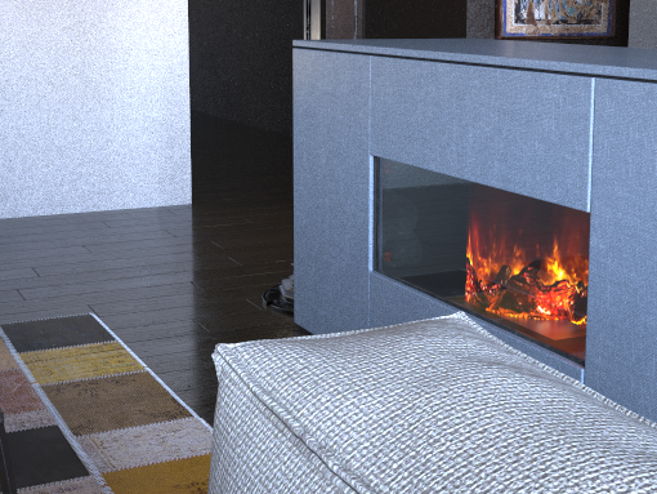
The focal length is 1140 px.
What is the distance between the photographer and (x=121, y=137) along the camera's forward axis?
17.2 feet

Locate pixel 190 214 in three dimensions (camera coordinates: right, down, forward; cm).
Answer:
(-62, -15, 517)

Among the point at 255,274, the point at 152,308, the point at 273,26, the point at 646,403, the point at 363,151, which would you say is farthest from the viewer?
the point at 273,26

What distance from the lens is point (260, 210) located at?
5.26 m

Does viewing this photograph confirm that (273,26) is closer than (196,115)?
Yes

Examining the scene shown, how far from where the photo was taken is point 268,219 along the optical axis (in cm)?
504

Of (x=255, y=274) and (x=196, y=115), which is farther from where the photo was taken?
(x=196, y=115)

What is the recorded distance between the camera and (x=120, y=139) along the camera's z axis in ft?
17.2

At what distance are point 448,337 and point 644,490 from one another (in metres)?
0.33

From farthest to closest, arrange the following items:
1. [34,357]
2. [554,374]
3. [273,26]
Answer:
1. [273,26]
2. [34,357]
3. [554,374]

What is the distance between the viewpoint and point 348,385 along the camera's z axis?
90cm

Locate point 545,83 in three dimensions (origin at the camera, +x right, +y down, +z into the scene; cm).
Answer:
(41, -31, 215)

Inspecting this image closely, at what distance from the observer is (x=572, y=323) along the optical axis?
7.14 feet

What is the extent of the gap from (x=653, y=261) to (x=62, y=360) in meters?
1.72

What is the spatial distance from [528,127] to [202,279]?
1984mm

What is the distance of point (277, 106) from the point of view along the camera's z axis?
8.31 m

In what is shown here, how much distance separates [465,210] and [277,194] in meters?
3.27

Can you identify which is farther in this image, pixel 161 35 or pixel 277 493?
pixel 161 35

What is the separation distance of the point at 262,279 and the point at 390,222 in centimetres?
123

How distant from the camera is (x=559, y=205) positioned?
2177 mm

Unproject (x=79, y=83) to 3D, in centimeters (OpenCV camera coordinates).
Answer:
(-110, -73, 511)

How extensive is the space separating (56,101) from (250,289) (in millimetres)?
1746

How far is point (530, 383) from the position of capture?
0.88m
